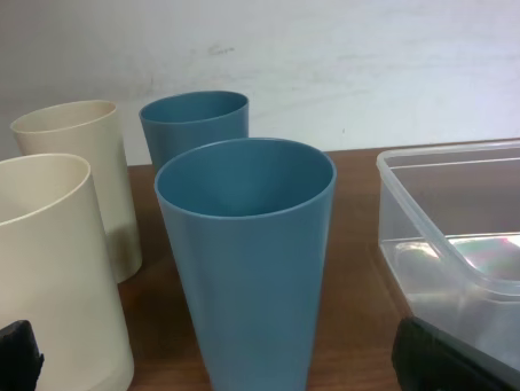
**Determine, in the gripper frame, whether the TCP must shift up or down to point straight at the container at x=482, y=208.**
down

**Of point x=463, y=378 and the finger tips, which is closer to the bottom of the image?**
point x=463, y=378

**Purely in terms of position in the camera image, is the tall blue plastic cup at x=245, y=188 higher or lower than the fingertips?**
higher

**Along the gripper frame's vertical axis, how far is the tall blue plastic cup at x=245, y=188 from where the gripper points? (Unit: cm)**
2.3 cm down

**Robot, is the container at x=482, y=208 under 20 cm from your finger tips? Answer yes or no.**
no

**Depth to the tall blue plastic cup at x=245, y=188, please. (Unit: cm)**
about 24.1 cm

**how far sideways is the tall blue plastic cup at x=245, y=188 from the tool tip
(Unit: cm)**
1.7 cm to the right

